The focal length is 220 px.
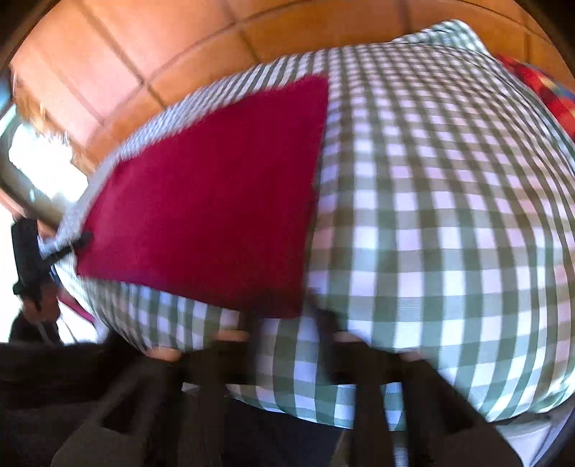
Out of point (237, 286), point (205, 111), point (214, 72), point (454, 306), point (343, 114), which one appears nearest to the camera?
point (454, 306)

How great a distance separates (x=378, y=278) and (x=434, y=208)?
6.4 cm

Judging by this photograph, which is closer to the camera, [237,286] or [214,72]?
[237,286]

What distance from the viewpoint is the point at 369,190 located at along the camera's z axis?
15.0cm

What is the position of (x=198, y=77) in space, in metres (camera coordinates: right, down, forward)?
(-0.271, -0.497, 0.501)

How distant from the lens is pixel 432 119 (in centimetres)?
17.3

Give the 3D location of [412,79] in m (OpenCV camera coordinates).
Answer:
(0.178, -0.232, 0.219)

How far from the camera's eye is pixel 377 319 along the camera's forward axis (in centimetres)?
11.0

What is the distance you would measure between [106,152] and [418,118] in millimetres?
1313

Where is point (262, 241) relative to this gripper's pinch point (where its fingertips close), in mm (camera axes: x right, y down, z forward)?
(-19, -36, 24)

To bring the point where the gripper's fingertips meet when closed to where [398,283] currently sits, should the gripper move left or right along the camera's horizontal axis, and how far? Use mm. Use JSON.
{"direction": "right", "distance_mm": 61}

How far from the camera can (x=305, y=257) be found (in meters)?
0.145

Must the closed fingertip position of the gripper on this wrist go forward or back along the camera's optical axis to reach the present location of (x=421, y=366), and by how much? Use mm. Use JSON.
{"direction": "back", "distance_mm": 67}

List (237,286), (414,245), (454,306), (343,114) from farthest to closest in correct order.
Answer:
(343,114)
(237,286)
(414,245)
(454,306)

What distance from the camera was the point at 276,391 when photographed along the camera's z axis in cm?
11.7

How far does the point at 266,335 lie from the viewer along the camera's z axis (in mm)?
130

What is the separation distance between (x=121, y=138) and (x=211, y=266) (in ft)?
3.396

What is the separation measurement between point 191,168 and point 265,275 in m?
0.162

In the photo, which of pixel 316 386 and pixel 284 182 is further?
pixel 284 182

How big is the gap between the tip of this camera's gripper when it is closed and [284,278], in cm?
1.7

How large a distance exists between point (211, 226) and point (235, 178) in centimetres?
4.8

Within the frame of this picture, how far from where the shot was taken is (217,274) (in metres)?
0.157

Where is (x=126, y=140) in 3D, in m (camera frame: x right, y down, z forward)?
(-0.611, -0.381, 0.622)

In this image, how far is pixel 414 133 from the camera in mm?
170

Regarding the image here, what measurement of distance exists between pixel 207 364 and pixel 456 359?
0.403ft

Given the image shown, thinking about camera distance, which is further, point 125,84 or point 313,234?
point 125,84

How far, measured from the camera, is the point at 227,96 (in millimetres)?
372
